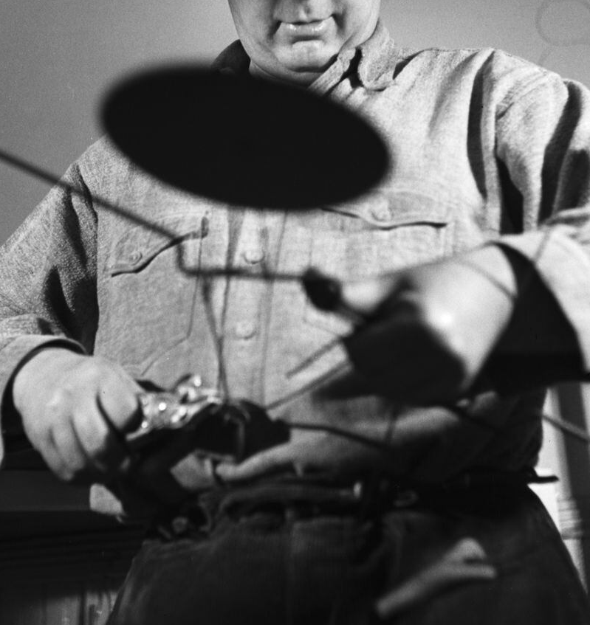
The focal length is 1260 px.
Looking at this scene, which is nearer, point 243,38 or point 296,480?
point 296,480

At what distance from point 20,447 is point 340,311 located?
23 cm

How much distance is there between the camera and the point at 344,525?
725mm

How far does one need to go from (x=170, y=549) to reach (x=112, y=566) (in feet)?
0.43

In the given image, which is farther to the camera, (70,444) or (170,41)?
(170,41)

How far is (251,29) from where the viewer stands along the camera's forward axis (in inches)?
33.8

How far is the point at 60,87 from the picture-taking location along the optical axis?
964 millimetres

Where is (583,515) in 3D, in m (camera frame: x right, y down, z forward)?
(0.19, 0.13, 0.84)

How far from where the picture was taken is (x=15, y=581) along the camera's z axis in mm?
916

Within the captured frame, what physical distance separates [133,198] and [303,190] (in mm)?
132

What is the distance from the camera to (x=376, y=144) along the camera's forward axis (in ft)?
2.67

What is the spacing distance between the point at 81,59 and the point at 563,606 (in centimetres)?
54

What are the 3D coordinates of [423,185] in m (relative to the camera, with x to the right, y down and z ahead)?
(0.08, -0.08, 0.79)

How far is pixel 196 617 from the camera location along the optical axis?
0.75 m

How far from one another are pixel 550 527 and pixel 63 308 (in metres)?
0.35

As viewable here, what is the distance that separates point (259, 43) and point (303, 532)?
0.34m

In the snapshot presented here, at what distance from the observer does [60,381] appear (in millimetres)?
764

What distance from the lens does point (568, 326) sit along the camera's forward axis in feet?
2.23

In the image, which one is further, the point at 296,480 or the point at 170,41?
the point at 170,41

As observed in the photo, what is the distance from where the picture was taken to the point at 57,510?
2.82 ft

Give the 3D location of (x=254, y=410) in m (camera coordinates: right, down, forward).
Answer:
(-0.02, 0.06, 0.74)
